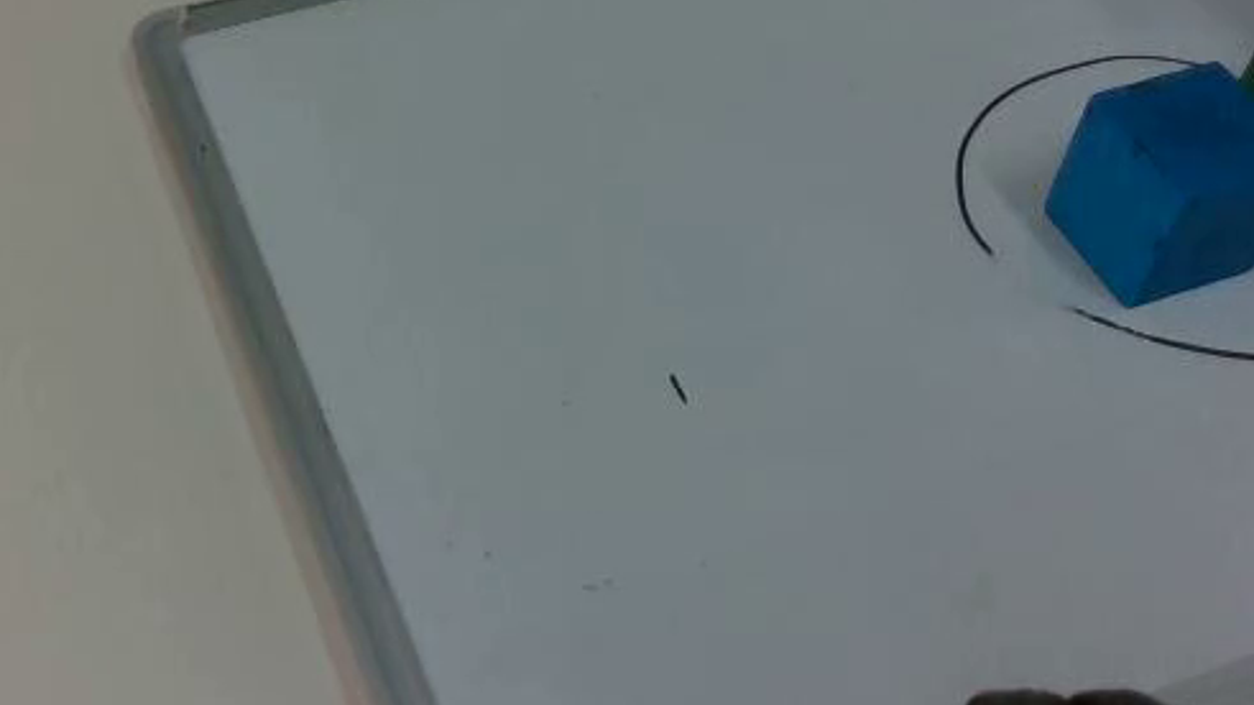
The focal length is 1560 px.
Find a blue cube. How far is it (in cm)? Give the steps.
Position in the image: (1160, 182)
Endpoints: (1130, 85), (1188, 289)
Apparent span = sqrt((1188 - 1130)^2 + (289 - 85)^2) = 212 px
Actual span: about 6.7 cm
Distance from the camera = focal length * actual span / apparent span = 1560 * 6.7 / 212 = 49.3 cm
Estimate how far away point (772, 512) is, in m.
0.45
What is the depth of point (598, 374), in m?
0.49
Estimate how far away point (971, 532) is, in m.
0.45
